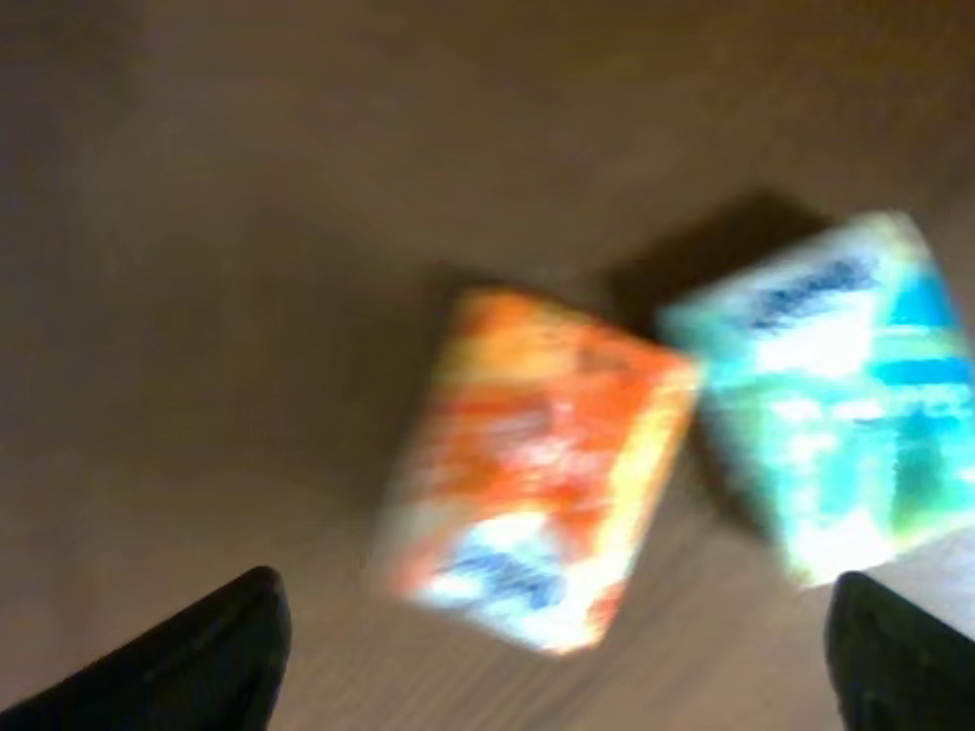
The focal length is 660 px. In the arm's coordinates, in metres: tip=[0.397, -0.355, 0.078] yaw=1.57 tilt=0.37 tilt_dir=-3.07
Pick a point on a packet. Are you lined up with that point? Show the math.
Packet: at (531, 480)
Going straight down, the gripper lands at: (562, 490)
Offset right in the image ≈ -0.007 m
Offset up in the image ≈ 0.003 m
Image right, in the arm's axes = (cos(yaw), sin(yaw)) = (cos(1.57), sin(1.57)) = (0.001, 1.000)
Image up, in the arm's axes = (-sin(yaw), cos(yaw)) = (-1.000, 0.001)
Move = offset right × image right + offset up × image up = -0.007 × (0.001, 1.000) + 0.003 × (-1.000, 0.001) = (-0.003, -0.007) m
Goal = tip + move = (0.397, -0.355) + (-0.003, -0.007) = (0.394, -0.362) m
Distance to move = √((-0.003)² + (-0.007)²) = 0.008 m
Lined up (within 0.02 m)? 0.008 < 0.02, so yes
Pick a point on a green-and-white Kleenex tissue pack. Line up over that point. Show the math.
Green-and-white Kleenex tissue pack: at (852, 427)
Going straight down, the gripper lands at: (562, 490)
Offset right in the image ≈ 0.069 m
Offset up in the image ≈ 0.017 m
Image right, in the arm's axes = (cos(yaw), sin(yaw)) = (cos(1.57), sin(1.57)) = (0.001, 1.000)
Image up, in the arm's axes = (-sin(yaw), cos(yaw)) = (-1.000, 0.001)
Move = offset right × image right + offset up × image up = 0.069 × (0.001, 1.000) + 0.017 × (-1.000, 0.001) = (-0.017, 0.069) m
Goal = tip + move = (0.397, -0.355) + (-0.017, 0.069) = (0.380, -0.286) m
Distance to move = √((-0.017)² + 0.069²) = 0.071 m
Already lined up (within 0.02 m)? 0.071 ≥ 0.02, so no
